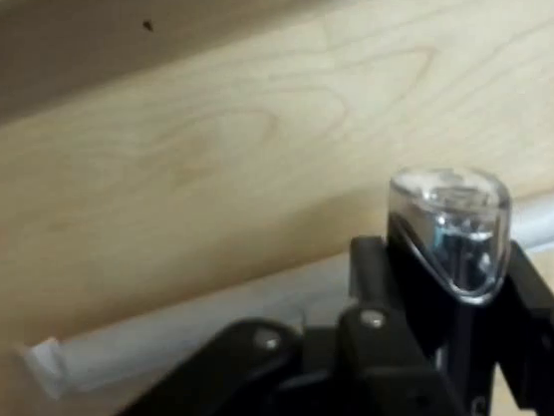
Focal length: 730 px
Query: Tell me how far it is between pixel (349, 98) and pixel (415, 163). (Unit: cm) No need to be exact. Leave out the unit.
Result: 3
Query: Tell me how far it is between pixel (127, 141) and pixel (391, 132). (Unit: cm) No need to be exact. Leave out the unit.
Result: 8
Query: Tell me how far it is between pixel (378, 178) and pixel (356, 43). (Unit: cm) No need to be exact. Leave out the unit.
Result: 4
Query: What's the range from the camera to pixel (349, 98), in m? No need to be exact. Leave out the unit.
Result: 0.21
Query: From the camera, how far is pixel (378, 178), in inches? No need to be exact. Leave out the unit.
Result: 9
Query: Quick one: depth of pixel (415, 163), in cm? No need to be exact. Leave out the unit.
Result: 22
